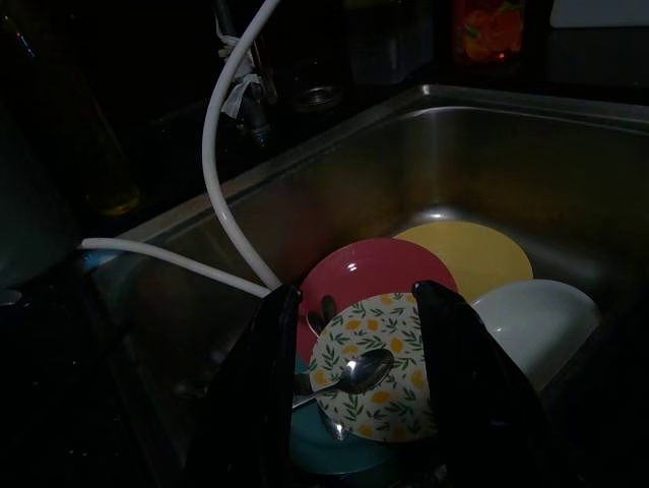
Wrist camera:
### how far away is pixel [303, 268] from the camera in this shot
580 mm.

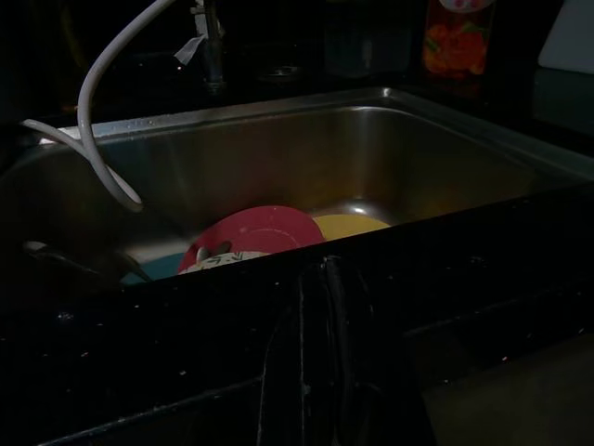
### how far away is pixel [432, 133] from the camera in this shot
491 mm.

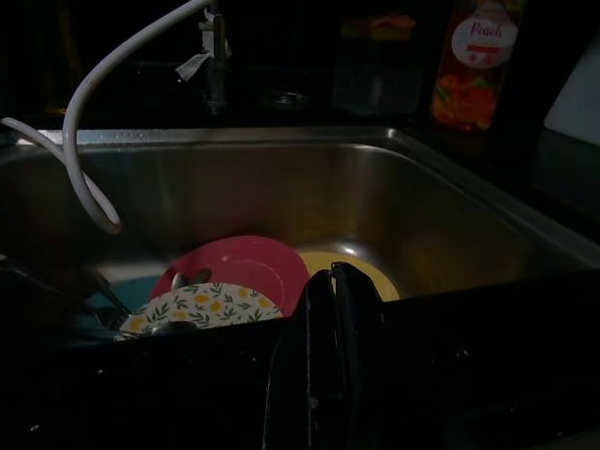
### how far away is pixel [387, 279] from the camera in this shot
580 mm.

